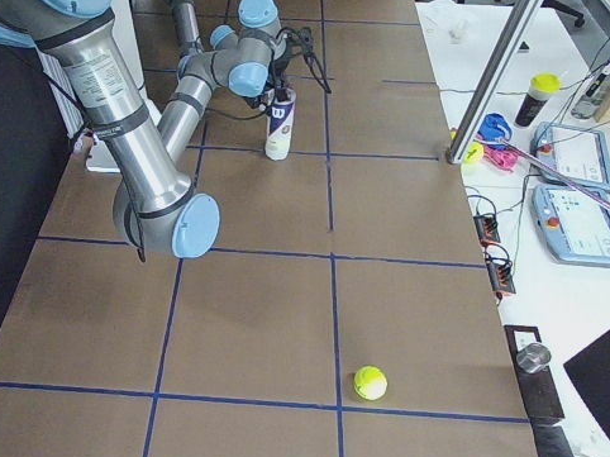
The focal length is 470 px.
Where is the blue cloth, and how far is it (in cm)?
(495, 127), 167.7 cm
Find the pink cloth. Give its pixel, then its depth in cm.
(506, 160), 157.2 cm
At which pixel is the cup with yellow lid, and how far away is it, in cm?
(542, 85), 156.2 cm
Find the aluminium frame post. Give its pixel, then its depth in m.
(530, 4), 1.042 m
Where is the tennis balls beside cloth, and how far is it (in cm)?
(473, 153), 154.9 cm
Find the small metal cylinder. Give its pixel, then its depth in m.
(532, 358), 1.079 m
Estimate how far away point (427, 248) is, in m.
1.256
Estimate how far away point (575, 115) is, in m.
1.734
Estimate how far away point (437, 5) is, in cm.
219.1
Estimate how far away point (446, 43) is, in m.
2.022
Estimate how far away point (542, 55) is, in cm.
196.6
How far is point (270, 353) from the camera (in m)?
1.078
